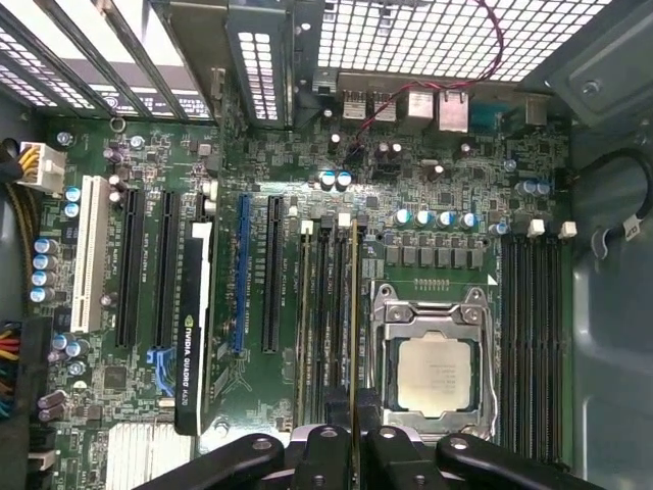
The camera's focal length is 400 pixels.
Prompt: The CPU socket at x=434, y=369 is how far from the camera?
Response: About 9.2 in.

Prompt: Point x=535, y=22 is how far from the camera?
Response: About 6.6 in.

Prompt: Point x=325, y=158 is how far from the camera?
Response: About 9.7 in.

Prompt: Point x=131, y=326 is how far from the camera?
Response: About 8.9 in.

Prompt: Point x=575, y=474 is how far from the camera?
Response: About 9.4 in.

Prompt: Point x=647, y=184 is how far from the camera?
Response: About 7.8 in.

